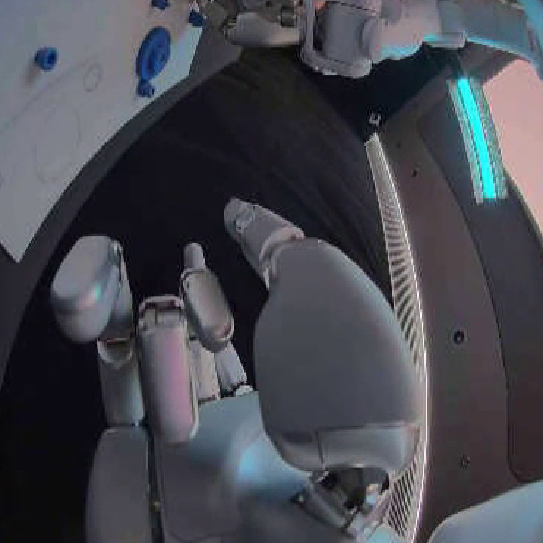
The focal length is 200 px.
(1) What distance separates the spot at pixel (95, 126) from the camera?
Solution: 14.5 centimetres
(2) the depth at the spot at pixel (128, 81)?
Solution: 15.8 centimetres
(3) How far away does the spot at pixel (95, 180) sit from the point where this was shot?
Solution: 20.4 centimetres
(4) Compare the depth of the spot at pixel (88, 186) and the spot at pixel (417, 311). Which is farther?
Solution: The spot at pixel (417, 311)
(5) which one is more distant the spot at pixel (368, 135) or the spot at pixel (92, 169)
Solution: The spot at pixel (368, 135)
